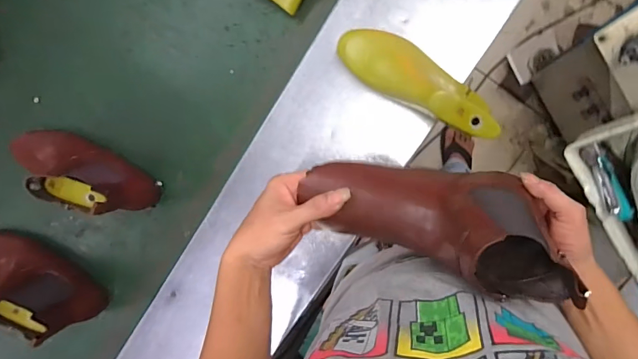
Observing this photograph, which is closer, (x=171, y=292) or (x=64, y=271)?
(x=171, y=292)

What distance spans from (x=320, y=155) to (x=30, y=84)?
595 millimetres

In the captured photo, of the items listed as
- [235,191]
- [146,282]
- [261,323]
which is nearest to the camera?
[261,323]

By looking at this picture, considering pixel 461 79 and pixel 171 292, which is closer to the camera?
pixel 461 79

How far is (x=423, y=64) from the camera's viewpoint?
0.624 metres

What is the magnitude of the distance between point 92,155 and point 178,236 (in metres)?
0.209

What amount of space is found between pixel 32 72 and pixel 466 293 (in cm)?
89.4

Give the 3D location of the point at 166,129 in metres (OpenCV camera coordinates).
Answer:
(-0.272, -0.088, 0.800)

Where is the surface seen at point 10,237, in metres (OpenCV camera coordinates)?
(-0.608, 0.121, 0.902)

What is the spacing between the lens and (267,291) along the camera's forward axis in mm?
473

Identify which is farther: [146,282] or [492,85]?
[492,85]

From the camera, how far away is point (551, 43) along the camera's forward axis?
1.279m

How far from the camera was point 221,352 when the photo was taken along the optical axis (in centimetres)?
44.4

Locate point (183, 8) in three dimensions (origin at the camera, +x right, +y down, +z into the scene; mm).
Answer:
(-231, -298, 785)

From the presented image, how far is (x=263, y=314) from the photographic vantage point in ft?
1.536

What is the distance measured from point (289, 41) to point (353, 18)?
12.4 cm

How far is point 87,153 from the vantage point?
81.6cm

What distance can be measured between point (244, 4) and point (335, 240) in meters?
0.434

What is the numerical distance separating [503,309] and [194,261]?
1.892ft

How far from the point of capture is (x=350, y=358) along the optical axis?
323 mm

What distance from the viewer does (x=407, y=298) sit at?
1.261 feet

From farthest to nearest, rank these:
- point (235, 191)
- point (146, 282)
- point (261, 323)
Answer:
point (146, 282)
point (235, 191)
point (261, 323)

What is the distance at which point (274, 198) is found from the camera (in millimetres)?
457
